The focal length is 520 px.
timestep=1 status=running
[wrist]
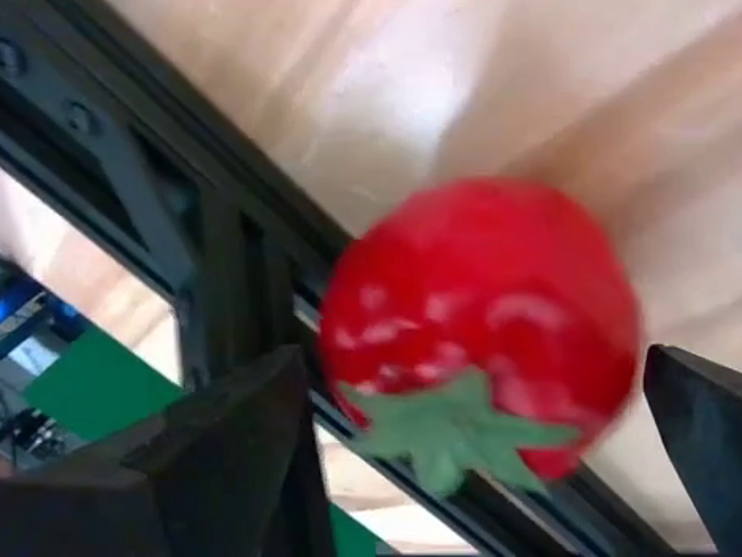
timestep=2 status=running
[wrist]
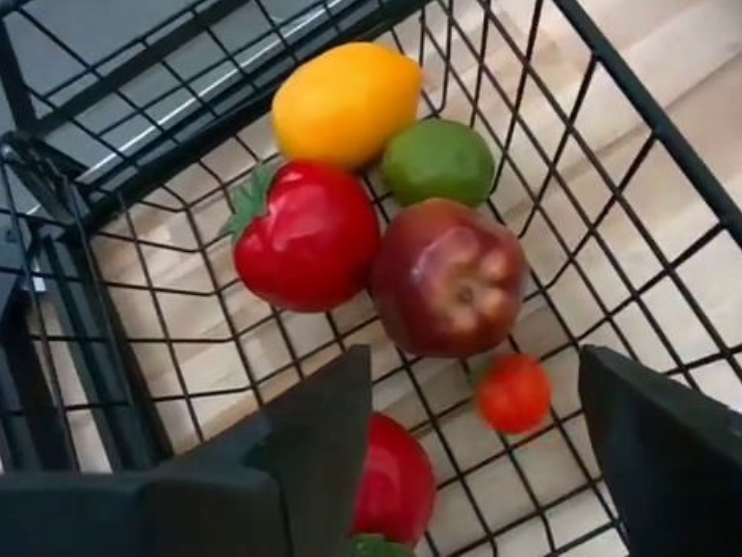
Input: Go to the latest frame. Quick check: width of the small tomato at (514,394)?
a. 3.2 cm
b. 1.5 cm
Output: a
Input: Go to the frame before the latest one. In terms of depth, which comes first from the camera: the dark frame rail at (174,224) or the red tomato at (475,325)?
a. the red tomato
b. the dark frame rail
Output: a
